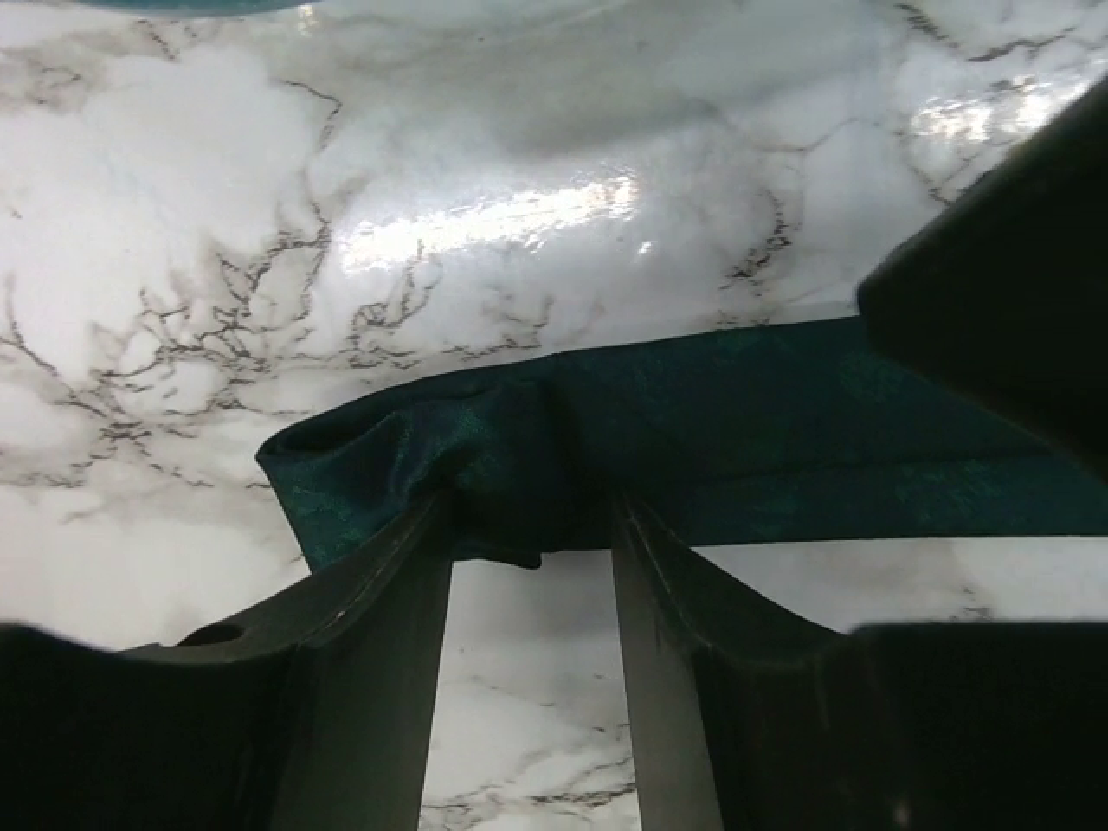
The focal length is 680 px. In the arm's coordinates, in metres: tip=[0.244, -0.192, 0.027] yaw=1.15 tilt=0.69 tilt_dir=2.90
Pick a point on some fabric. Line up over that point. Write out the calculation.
Fabric: pixel (774, 433)
Where the gripper would land: (529, 509)
Gap right in the image ≈ 0.052 m
Gap up in the image ≈ 0.017 m
Image right, in the arm's axes = (cos(yaw), sin(yaw)) = (cos(1.15), sin(1.15)) = (0.408, 0.913)
Image up, in the arm's axes = (-sin(yaw), cos(yaw)) = (-0.913, 0.408)
Move = gap right × image right + gap up × image up = 0.052 × (0.408, 0.913) + 0.017 × (-0.913, 0.408) = (0.006, 0.054) m
New position = tip + move = (0.244, -0.192) + (0.006, 0.054) = (0.250, -0.138) m
Distance to move = √(0.006² + 0.054²) = 0.054 m
Lined up to begin with (within 0.02 m)? 0.054 ≥ 0.02, so no
